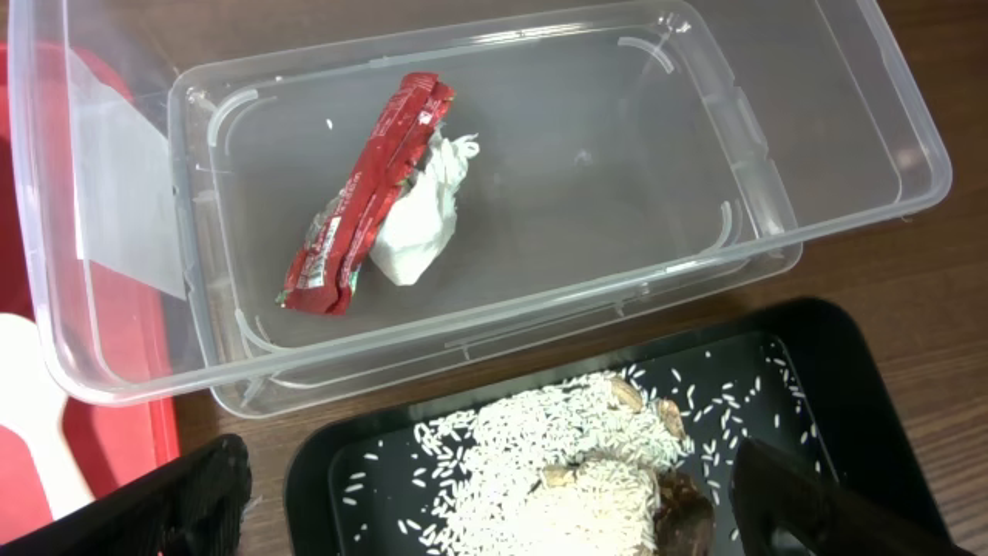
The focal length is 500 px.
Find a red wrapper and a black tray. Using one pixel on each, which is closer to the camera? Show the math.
Red wrapper: at (320, 278), depth ≈ 20.9 cm
Black tray: at (797, 342), depth ≈ 26.2 cm
Compare the depths: 20.9 < 26.2
Closer: red wrapper
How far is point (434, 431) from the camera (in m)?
0.236
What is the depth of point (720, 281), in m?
0.274
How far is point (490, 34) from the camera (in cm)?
29.7
